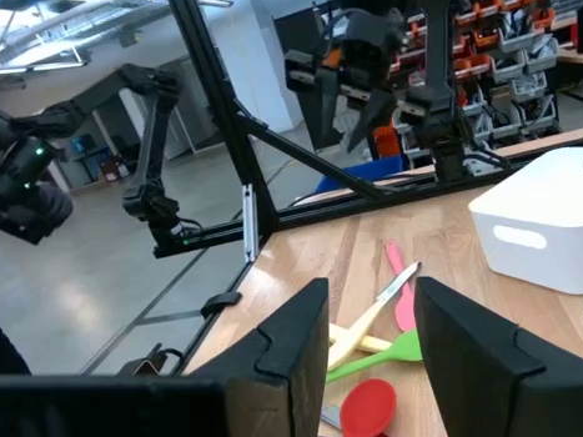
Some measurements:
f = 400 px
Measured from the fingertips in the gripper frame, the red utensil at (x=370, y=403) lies 0.02 m to the right, 0.20 m down and 0.16 m forward.
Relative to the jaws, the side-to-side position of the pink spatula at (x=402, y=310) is 0.07 m to the right.
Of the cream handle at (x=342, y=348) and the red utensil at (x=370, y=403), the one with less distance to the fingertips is the red utensil.
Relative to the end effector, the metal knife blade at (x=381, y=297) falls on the right.
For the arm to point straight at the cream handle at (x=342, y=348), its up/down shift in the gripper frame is 0.19 m down.
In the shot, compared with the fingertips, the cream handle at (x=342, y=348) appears lower.
